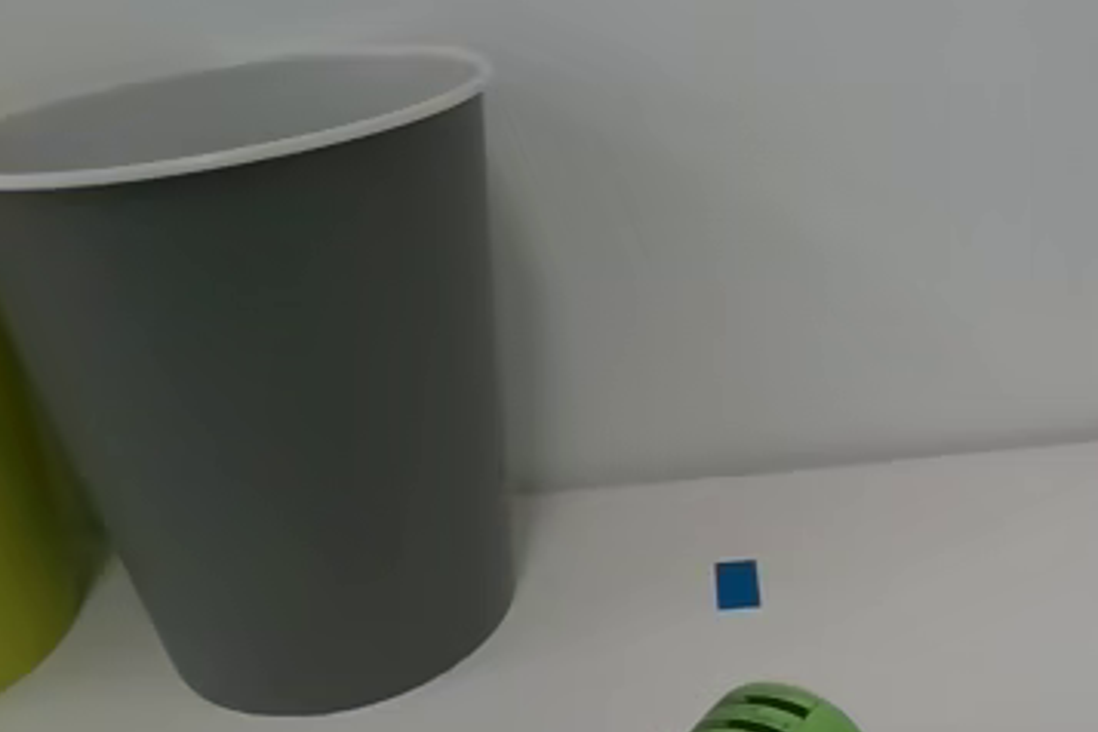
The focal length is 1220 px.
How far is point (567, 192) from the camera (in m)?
0.567
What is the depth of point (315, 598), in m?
0.460
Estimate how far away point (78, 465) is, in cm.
45.5
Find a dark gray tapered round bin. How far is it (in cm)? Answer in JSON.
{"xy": [275, 349], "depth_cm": 40.2}
